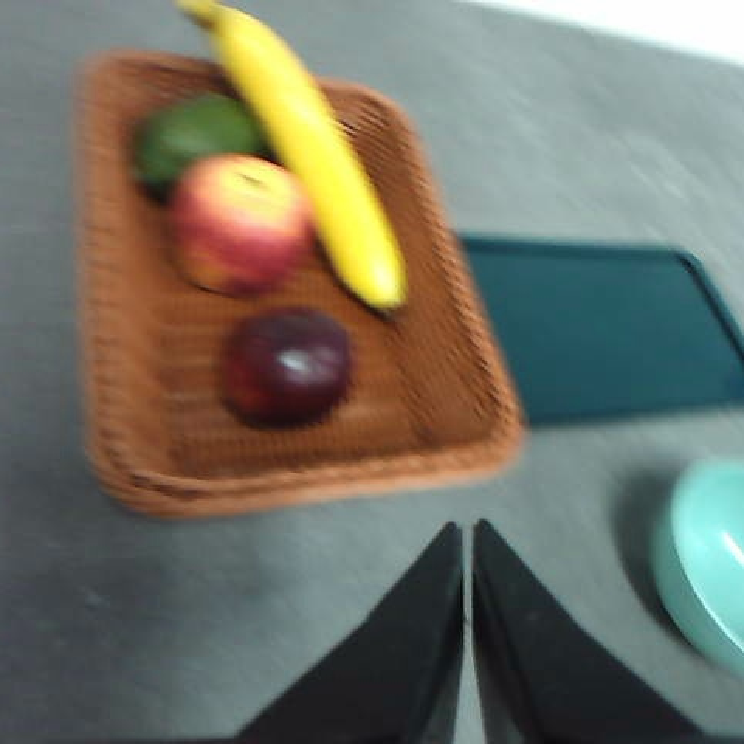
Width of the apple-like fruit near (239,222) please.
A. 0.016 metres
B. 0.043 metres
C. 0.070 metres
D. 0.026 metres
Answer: C
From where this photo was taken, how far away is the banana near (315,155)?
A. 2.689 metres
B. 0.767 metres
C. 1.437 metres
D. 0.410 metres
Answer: D
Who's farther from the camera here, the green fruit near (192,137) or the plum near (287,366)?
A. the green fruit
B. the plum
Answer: A
